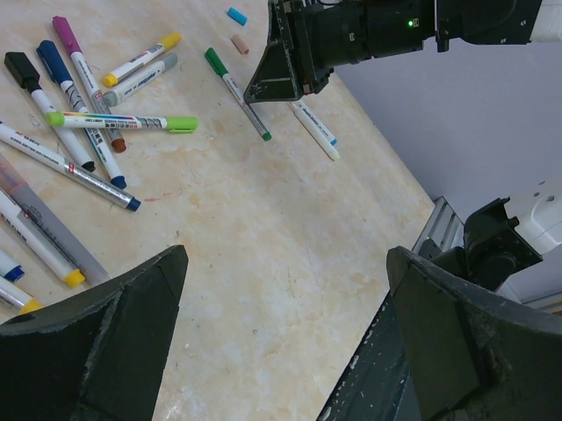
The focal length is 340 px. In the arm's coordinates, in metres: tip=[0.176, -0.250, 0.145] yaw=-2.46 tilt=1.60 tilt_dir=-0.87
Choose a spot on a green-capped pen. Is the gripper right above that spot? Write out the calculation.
Green-capped pen: pixel (212, 56)
Going straight down, the gripper lands at: (169, 346)
Offset right in the image ≈ -0.040 m (as if seen from straight overhead; perspective puts the point's pixel right of the landing spot)
Offset up in the image ≈ 0.344 m
Image right, in the arm's axes = (cos(yaw), sin(yaw)) = (cos(-2.46), sin(-2.46)) = (-0.777, -0.630)
Image up, in the arm's axes = (-sin(yaw), cos(yaw)) = (0.630, -0.777)
Move = offset right * image right + offset up * image up = -0.040 * (-0.777, -0.630) + 0.344 * (0.630, -0.777) = (0.248, -0.242) m
New position = tip + move = (0.176, -0.250) + (0.248, -0.242) = (0.424, -0.492) m
Length of the move = sqrt(0.248^2 + (-0.242)^2) = 0.347 m
Lined up (within 0.02 m)? 0.347 >= 0.02, so no
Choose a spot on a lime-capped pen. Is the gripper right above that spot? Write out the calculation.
Lime-capped pen: pixel (73, 120)
Going straight down, the gripper lands at: (169, 346)
Offset right in the image ≈ -0.116 m
Offset up in the image ≈ 0.122 m
Image right, in the arm's axes = (cos(yaw), sin(yaw)) = (cos(-2.46), sin(-2.46)) = (-0.777, -0.630)
Image up, in the arm's axes = (-sin(yaw), cos(yaw)) = (0.630, -0.777)
Move = offset right * image right + offset up * image up = -0.116 * (-0.777, -0.630) + 0.122 * (0.630, -0.777) = (0.167, -0.022) m
New position = tip + move = (0.176, -0.250) + (0.167, -0.022) = (0.343, -0.272) m
Length of the move = sqrt(0.167^2 + (-0.022)^2) = 0.168 m
Lined up (within 0.02 m)? 0.168 >= 0.02, so no
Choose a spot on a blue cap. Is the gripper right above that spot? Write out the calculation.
Blue cap: pixel (47, 52)
Going straight down, the gripper lands at: (169, 346)
Offset right in the image ≈ -0.161 m
Offset up in the image ≈ 0.191 m
Image right, in the arm's axes = (cos(yaw), sin(yaw)) = (cos(-2.46), sin(-2.46)) = (-0.777, -0.630)
Image up, in the arm's axes = (-sin(yaw), cos(yaw)) = (0.630, -0.777)
Move = offset right * image right + offset up * image up = -0.161 * (-0.777, -0.630) + 0.191 * (0.630, -0.777) = (0.245, -0.047) m
New position = tip + move = (0.176, -0.250) + (0.245, -0.047) = (0.421, -0.297) m
Length of the move = sqrt(0.245^2 + (-0.047)^2) = 0.249 m
Lined up (within 0.02 m)? 0.249 >= 0.02, so no
